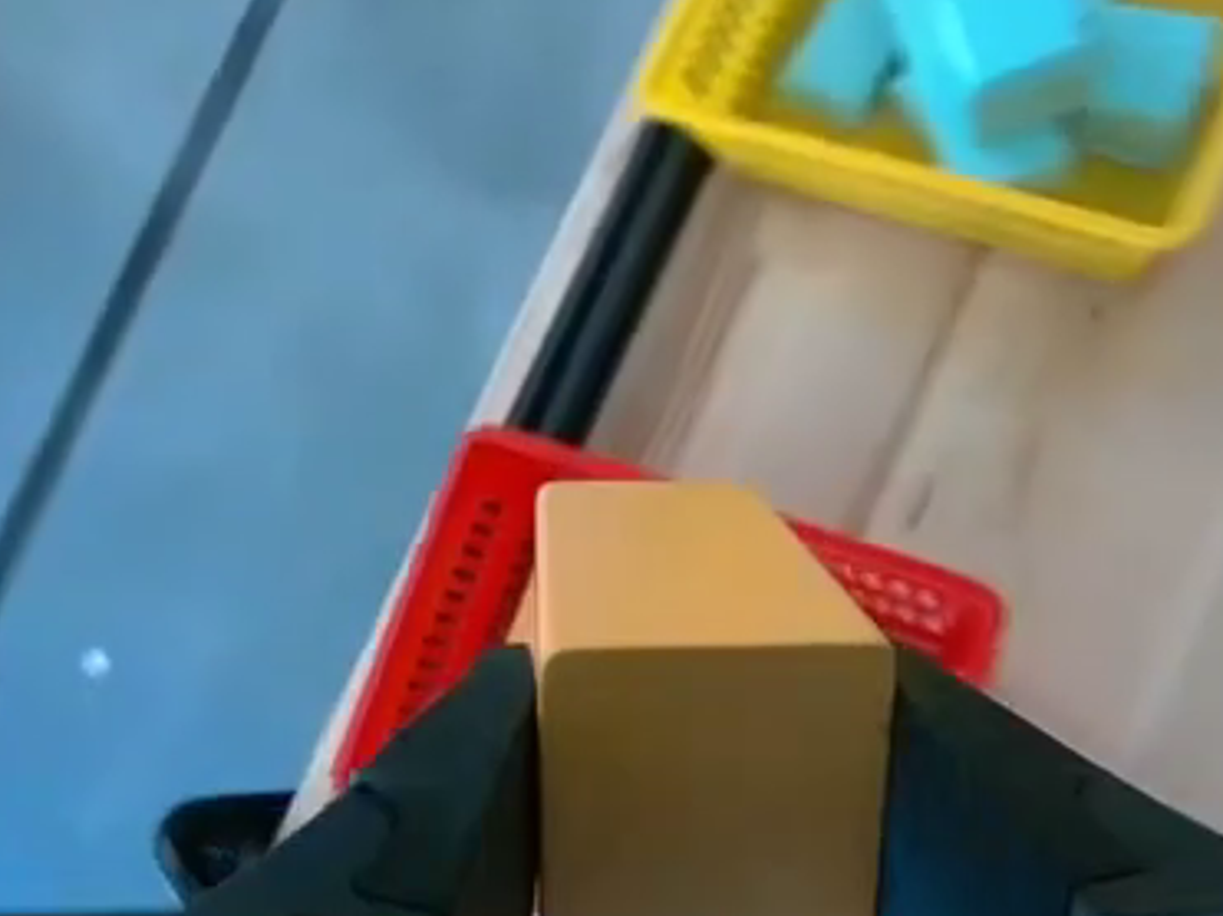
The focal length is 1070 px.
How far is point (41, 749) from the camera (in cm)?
157.8
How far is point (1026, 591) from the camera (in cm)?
28.8
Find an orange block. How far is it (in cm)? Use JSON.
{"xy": [703, 703], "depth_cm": 8.6}
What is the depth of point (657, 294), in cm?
35.4
